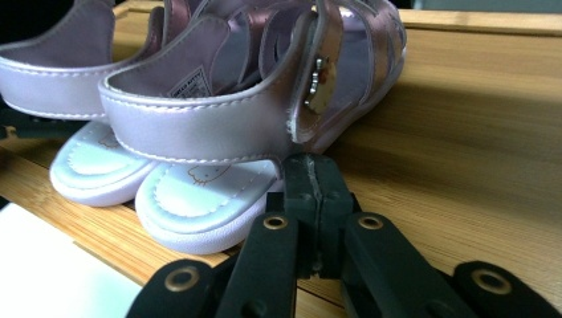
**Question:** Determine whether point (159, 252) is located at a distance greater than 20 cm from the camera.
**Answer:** No

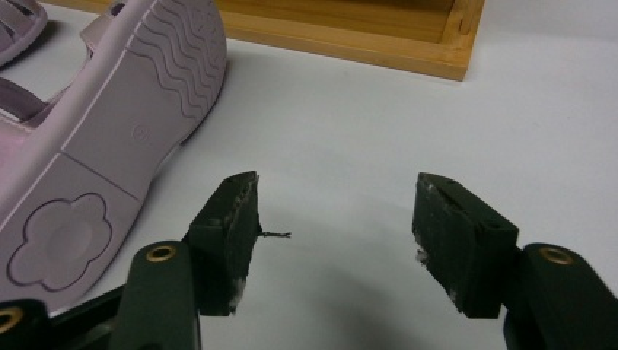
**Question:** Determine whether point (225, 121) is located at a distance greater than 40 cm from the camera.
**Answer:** No

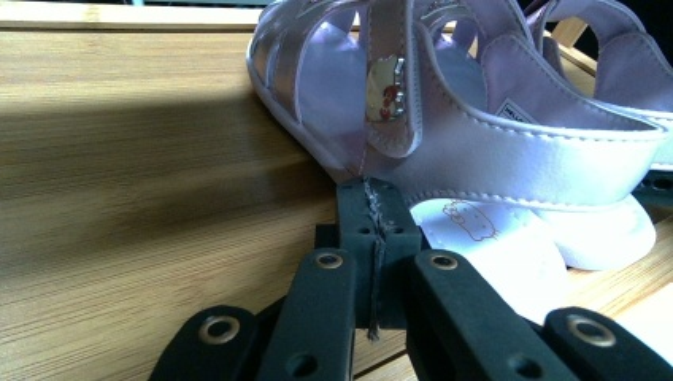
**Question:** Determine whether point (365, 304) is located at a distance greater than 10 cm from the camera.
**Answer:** No

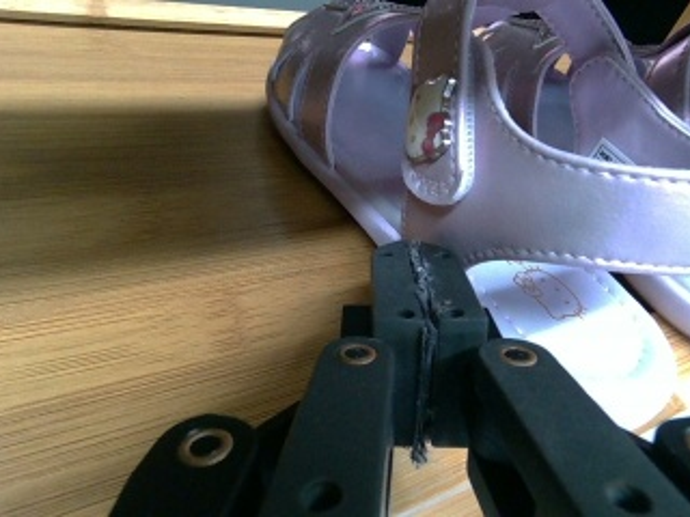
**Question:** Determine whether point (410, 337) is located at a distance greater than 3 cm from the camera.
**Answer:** Yes

